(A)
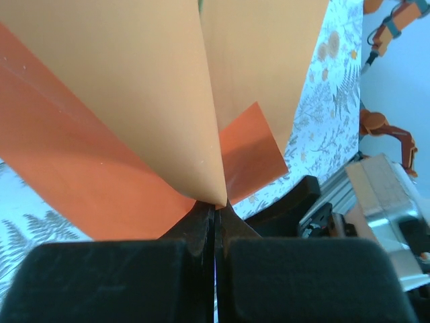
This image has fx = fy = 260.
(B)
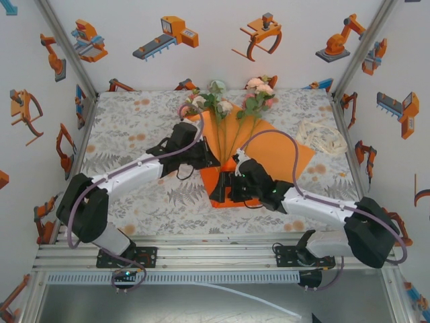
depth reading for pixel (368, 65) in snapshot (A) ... 59.9 centimetres
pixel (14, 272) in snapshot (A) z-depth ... 20.1 centimetres
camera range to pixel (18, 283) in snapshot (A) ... 3.1 centimetres
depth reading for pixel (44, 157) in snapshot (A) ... 19.7 centimetres
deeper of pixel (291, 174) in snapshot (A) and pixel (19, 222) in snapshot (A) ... pixel (291, 174) in snapshot (A)
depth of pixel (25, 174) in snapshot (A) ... 19.3 centimetres
